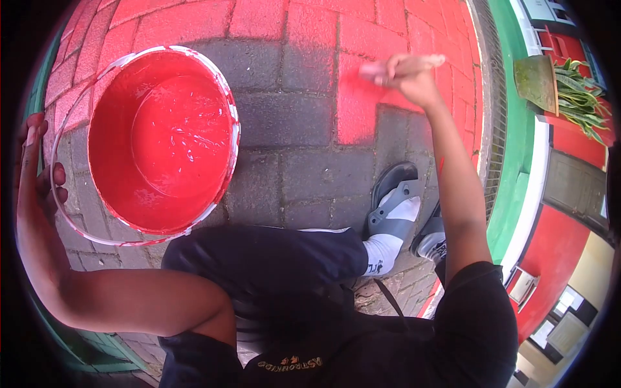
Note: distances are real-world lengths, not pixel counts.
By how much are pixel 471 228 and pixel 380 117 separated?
29.9 centimetres

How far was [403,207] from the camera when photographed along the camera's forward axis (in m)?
0.422

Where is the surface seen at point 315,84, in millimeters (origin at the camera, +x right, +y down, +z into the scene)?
(-5, -201, 333)

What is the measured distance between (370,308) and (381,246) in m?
0.429

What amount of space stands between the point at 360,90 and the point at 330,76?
70mm

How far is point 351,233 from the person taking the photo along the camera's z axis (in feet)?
1.345

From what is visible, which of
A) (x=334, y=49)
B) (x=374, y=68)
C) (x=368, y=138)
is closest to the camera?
(x=374, y=68)

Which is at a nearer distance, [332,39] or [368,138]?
[332,39]

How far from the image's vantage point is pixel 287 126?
1.115ft

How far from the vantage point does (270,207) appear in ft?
1.242

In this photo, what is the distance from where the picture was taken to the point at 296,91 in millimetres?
328

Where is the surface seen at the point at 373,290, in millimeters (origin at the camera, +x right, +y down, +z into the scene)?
(198, 350, 631)

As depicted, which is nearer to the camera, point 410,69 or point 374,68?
point 410,69

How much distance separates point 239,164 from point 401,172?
0.347 m

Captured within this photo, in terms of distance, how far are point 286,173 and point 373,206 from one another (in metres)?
0.224

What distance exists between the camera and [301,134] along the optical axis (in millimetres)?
354

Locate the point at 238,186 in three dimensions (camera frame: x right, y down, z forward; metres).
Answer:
(-0.145, -0.011, 0.343)

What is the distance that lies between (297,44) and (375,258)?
45.4cm

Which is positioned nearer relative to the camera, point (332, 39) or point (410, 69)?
point (410, 69)

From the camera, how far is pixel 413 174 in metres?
0.435

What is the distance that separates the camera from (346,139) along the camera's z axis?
39.1 centimetres

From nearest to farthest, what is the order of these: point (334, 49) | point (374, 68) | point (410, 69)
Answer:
point (410, 69) → point (374, 68) → point (334, 49)

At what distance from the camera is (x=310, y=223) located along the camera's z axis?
426 millimetres
